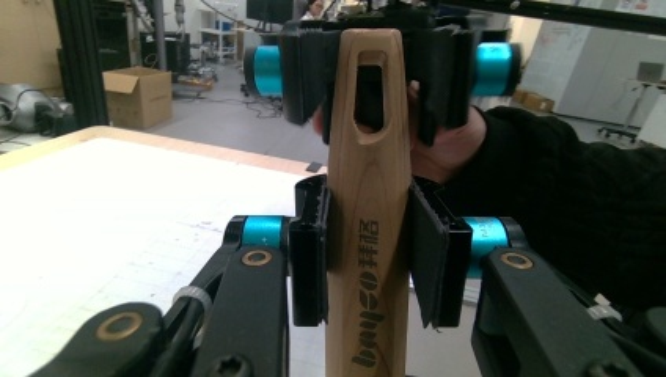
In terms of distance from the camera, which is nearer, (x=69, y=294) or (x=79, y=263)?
(x=69, y=294)

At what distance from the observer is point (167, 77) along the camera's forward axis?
8.668 ft

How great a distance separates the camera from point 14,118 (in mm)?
1950

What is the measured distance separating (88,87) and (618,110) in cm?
490.8

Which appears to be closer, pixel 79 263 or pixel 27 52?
pixel 79 263

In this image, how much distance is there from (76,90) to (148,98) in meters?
1.315

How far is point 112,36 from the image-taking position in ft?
9.941

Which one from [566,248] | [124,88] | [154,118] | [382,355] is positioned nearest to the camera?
[382,355]

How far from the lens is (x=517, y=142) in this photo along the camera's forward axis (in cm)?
23.3

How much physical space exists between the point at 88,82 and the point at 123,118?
1.367 metres

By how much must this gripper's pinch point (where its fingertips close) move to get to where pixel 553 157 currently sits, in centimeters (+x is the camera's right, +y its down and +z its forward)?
(14.2, -2.9, 11.9)

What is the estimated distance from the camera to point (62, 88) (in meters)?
2.799

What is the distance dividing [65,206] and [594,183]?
52.3cm

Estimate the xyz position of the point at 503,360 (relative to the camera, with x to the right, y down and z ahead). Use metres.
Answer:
(0.034, 0.034, 0.068)

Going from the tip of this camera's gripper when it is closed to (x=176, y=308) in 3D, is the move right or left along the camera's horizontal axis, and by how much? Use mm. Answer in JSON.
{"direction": "left", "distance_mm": 39}

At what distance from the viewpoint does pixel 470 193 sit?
0.795 ft

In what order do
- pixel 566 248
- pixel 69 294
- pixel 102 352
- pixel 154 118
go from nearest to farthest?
pixel 102 352 → pixel 566 248 → pixel 69 294 → pixel 154 118

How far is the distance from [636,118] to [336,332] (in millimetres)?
5061

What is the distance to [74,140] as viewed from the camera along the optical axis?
570 millimetres

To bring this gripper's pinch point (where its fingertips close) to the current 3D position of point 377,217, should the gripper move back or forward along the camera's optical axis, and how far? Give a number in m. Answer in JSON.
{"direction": "back", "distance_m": 0.030}

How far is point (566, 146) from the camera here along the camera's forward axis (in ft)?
0.788

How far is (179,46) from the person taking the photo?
352.3 centimetres

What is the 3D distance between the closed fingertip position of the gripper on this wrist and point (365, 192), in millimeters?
33

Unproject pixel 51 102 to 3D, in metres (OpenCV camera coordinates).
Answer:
(-1.724, -0.523, 2.064)

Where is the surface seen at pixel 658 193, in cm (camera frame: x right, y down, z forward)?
(23.7, 0.4, 24.6)

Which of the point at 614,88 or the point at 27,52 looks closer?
the point at 27,52

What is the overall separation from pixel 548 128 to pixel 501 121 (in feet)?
0.111
